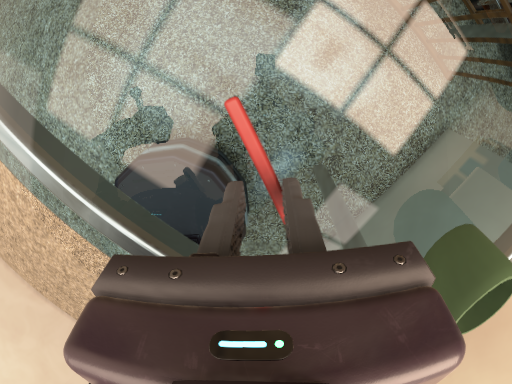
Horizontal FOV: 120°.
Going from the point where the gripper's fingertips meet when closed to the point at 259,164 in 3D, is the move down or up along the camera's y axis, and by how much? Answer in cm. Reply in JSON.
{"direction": "up", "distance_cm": 1.8}

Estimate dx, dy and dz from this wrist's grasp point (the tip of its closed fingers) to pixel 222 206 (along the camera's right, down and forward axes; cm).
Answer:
(-2.3, 0.7, -3.3)

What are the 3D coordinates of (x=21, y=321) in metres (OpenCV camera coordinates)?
(-2.294, 1.267, 1.360)

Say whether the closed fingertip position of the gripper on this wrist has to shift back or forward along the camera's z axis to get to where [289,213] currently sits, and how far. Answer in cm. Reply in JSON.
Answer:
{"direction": "back", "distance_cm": 4.3}

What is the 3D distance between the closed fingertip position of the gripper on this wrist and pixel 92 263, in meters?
1.704

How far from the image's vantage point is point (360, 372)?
38mm

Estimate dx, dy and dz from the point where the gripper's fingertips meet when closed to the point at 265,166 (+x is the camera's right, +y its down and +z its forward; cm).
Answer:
(0.1, -1.7, -0.3)

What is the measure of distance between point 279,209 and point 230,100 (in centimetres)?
8.3

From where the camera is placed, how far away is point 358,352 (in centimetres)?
4.3

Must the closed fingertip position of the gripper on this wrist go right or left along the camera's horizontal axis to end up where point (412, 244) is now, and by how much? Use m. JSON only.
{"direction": "right", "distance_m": 0.049}

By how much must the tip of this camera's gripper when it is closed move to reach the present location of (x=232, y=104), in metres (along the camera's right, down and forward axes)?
(-0.019, -0.054, -0.021)

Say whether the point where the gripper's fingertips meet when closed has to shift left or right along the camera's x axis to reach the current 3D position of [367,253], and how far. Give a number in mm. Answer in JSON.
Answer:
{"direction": "right", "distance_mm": 31}

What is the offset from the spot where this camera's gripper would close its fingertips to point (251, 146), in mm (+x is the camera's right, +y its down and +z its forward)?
(-8, -29, -9)

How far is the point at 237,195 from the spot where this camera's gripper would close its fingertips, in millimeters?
27

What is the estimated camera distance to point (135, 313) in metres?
0.056

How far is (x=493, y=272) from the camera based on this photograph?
5.03 inches

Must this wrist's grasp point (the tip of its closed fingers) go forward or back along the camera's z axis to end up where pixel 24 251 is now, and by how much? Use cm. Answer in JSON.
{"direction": "forward", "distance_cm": 125.0}

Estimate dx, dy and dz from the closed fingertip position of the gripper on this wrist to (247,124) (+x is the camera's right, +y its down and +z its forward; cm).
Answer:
(-1.0, -4.2, -1.5)
